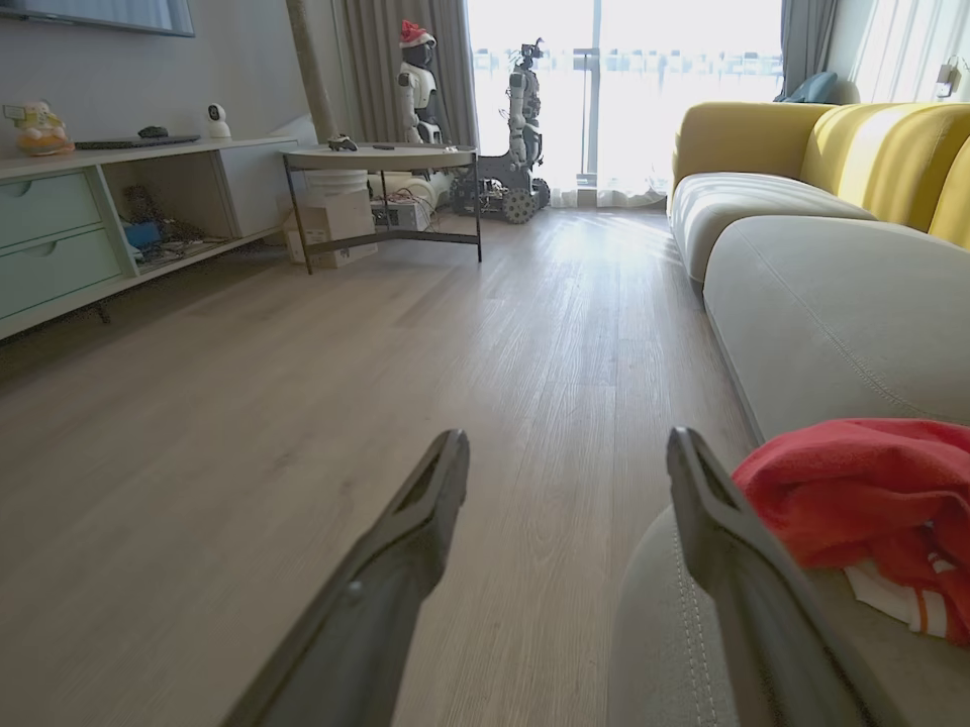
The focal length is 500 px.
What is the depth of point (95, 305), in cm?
180.7
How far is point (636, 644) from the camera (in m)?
0.370
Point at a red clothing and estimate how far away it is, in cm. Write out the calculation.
Position in the image: (893, 491)
Edge pixels: (886, 576), (964, 427)
Size in the image = √((964 − 886)² + (576 − 427)²) = 168 px
Real size ≈ 9.5 cm
Depth = focal length × real size ÷ size in the image = 500 × 9.5 ÷ 168 = 28.3 cm
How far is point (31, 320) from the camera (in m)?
1.273
